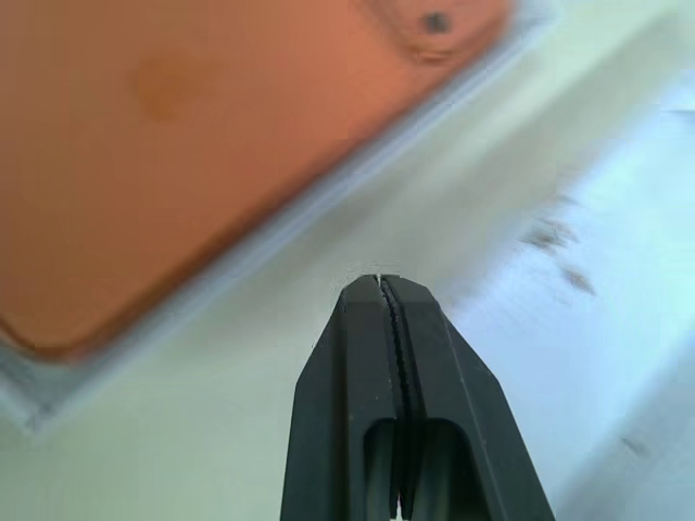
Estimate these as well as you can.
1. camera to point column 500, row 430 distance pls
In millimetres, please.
The estimated depth of point column 500, row 430 from the camera is 58 millimetres.
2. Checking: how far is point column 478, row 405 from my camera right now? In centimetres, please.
From the lens, point column 478, row 405 is about 6.1 centimetres away.
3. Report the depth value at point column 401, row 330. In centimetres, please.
Seen from the camera, point column 401, row 330 lies at a depth of 7.1 centimetres.
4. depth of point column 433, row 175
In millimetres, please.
Seen from the camera, point column 433, row 175 lies at a depth of 138 millimetres.
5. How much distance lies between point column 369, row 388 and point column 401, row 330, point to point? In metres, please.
The actual distance between point column 369, row 388 and point column 401, row 330 is close to 0.013 metres.
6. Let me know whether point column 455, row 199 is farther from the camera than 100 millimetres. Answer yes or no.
Yes.
